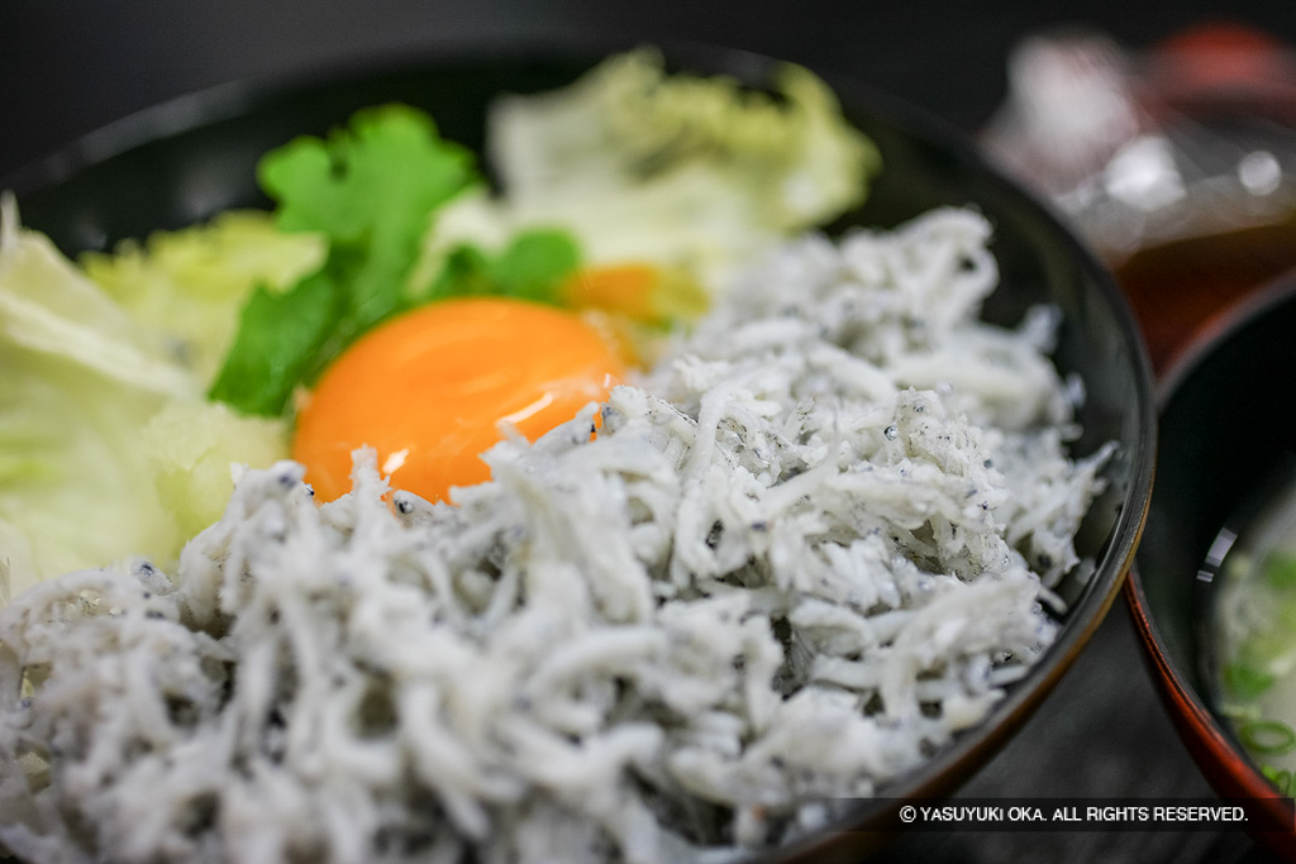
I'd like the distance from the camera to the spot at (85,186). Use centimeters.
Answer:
18.2
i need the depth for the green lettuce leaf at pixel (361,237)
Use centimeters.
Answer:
17.6
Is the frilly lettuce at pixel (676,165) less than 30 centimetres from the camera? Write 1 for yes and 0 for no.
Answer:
1
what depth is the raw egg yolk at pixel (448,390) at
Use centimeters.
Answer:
15.3
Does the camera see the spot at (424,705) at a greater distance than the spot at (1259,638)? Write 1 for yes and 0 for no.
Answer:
0
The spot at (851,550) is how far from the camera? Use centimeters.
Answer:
12.5
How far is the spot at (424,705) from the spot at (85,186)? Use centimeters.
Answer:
10.9
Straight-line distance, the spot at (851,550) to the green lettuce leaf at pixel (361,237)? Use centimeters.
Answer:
8.5
